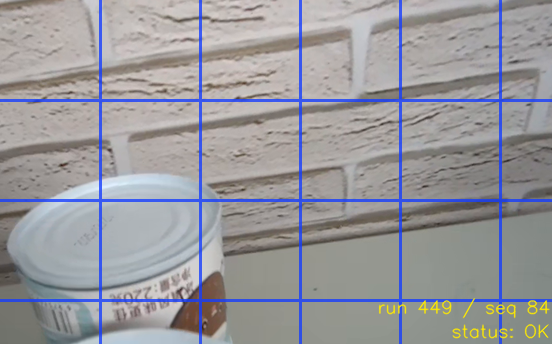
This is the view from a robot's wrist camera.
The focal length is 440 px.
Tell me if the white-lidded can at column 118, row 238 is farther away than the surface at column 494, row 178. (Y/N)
N

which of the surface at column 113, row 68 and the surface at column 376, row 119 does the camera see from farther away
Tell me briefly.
That's the surface at column 376, row 119.

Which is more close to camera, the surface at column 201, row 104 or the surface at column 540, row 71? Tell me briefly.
The surface at column 201, row 104, it seems.

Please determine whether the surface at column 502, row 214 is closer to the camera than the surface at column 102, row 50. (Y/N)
N

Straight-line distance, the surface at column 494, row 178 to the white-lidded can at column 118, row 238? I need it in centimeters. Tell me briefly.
approx 35.1 centimetres

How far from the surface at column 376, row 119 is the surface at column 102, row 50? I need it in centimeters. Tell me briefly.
Roughly 20.8 centimetres in a straight line.

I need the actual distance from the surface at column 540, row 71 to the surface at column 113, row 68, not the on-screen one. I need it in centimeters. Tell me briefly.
~30.7 centimetres

